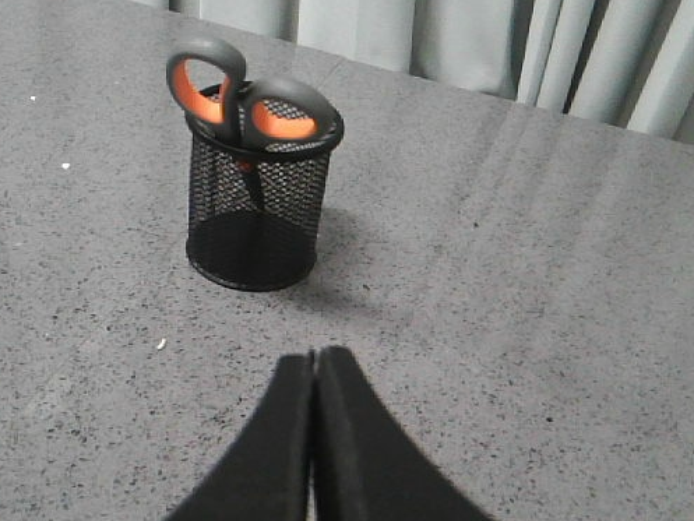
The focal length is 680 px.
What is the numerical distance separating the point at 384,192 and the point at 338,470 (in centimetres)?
44.5

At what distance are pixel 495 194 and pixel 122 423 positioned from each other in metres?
0.34

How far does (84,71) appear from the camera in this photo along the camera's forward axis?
601 mm

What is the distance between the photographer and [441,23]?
2.362ft

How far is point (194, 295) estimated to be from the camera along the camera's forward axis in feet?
1.28

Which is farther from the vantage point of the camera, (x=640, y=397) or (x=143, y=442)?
(x=640, y=397)

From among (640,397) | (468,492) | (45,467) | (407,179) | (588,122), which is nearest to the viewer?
(45,467)

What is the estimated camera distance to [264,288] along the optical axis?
15.85 inches

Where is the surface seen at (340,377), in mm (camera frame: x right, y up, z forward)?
(-1, -17, 101)

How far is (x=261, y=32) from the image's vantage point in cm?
74.5

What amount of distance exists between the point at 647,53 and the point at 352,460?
720mm

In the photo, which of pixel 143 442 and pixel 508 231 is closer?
pixel 143 442

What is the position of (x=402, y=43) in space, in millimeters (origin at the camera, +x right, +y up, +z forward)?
(59, 229, 715)

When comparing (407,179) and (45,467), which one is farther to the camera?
(407,179)

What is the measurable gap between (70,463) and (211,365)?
81 millimetres

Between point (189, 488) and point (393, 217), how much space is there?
10.04 inches

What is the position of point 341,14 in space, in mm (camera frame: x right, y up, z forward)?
(-6, 257, 703)

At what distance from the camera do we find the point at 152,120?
549 mm

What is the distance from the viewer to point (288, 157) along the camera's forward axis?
1.106 feet

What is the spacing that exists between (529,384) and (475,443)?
5.6 cm

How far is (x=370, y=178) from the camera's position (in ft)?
1.75

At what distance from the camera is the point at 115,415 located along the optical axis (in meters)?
0.32

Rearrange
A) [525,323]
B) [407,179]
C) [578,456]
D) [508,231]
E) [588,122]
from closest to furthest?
[578,456] → [525,323] → [508,231] → [407,179] → [588,122]
